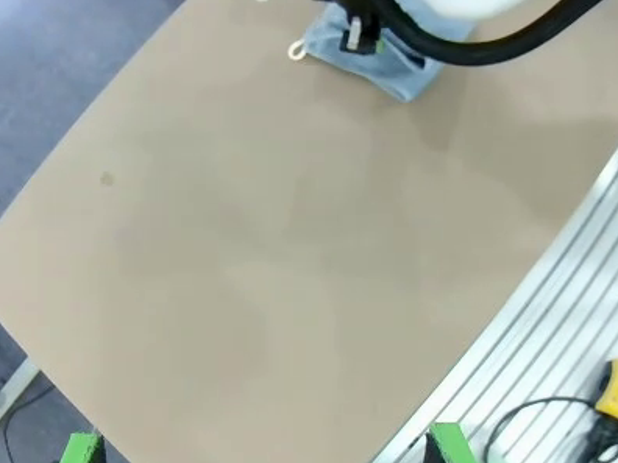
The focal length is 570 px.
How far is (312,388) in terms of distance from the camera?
66.6cm

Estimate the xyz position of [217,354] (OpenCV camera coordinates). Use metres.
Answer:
(-0.113, 0.152, 0.683)

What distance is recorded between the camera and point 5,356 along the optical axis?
1.64 m

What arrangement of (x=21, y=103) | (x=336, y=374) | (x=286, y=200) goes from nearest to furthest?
(x=336, y=374) < (x=286, y=200) < (x=21, y=103)

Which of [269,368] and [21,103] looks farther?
[21,103]

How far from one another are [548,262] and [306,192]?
38.6cm

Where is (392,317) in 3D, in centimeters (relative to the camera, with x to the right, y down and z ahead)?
(10.1, 10.2, 67.3)

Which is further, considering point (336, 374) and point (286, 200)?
point (286, 200)

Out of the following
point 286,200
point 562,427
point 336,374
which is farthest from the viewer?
point 562,427

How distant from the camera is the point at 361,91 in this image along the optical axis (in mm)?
726

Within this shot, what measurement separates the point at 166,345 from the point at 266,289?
0.482 ft

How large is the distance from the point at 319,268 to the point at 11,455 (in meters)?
1.49

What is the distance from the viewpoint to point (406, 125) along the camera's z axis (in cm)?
71.2

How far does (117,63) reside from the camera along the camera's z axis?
5.785 ft

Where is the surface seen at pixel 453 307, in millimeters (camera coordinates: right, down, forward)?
(176, 90, 668)

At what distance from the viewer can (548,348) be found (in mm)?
781

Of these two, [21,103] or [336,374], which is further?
[21,103]

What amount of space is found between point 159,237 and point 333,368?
10.90 inches

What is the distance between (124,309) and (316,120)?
1.144 feet

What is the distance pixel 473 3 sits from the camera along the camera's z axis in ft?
1.24

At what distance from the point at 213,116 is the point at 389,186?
0.25 metres

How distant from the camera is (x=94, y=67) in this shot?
177.0 cm

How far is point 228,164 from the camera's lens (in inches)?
28.51
